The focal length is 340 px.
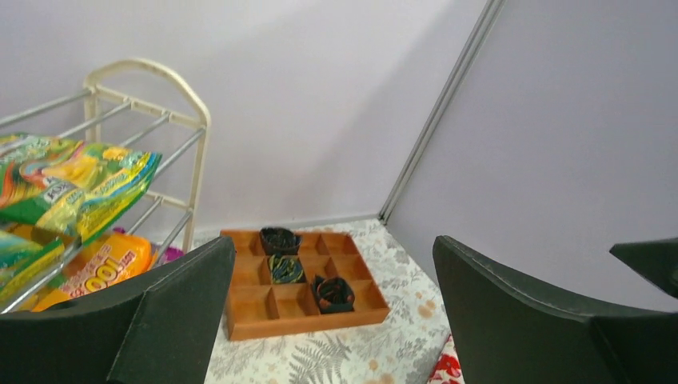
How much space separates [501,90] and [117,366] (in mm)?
975

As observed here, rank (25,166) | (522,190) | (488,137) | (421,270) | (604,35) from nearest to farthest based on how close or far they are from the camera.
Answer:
(25,166), (604,35), (522,190), (488,137), (421,270)

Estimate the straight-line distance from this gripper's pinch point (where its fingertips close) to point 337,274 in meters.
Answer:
0.701

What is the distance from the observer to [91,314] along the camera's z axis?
0.208ft

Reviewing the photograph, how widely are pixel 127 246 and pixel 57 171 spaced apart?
5.54 inches

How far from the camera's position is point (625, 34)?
0.669 m

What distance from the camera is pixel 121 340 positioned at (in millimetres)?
71

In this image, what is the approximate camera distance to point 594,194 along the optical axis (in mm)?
723

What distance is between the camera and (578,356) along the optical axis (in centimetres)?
6.0

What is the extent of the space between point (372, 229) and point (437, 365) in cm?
46.3

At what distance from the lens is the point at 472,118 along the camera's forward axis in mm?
940

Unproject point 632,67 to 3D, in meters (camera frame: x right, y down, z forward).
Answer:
(0.569, -0.249, 0.662)

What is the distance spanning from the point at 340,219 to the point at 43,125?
0.747 meters

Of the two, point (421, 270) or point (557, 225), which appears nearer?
point (557, 225)

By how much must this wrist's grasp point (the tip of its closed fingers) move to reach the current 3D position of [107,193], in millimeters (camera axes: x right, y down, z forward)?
(-210, -21, 160)

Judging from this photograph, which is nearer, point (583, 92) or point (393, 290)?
point (583, 92)

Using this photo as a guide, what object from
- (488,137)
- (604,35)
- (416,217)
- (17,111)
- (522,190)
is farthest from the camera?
(416,217)

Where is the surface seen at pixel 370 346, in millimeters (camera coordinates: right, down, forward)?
(64, 323, 732)

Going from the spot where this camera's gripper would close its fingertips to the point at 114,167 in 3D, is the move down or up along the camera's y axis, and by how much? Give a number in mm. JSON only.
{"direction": "up", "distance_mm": 46}

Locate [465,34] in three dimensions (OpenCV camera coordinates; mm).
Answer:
(333, -428, 909)

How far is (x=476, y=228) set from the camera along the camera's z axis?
0.948m

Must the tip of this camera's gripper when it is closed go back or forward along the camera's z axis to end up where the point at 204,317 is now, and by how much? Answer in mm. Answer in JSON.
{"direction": "back", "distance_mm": 35}

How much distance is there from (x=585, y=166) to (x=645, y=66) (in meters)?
0.210

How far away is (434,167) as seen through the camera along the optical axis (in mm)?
1051

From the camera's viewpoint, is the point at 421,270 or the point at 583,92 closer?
the point at 583,92

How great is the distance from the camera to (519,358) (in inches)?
3.15

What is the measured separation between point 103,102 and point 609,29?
946 millimetres
